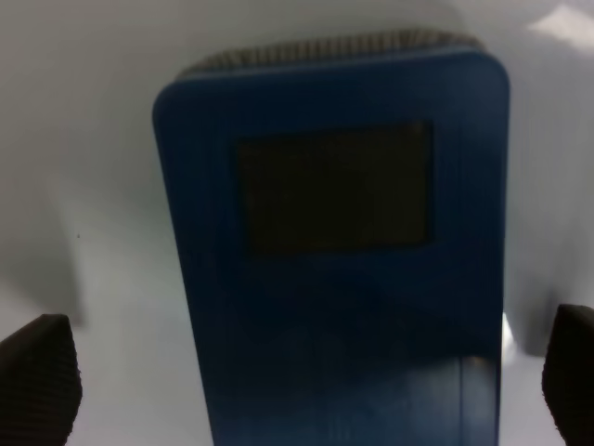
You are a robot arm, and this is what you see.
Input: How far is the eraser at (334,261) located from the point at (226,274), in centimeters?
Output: Approximately 1.9 cm.
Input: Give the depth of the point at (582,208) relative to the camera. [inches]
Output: Depth: 4.5 in.
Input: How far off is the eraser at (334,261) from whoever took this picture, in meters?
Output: I'd say 0.095 m.
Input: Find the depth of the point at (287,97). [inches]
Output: It's about 3.4 in away.
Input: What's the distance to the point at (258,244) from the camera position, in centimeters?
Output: It's roughly 9.5 cm from the lens.
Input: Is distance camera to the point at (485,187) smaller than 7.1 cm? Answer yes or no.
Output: no
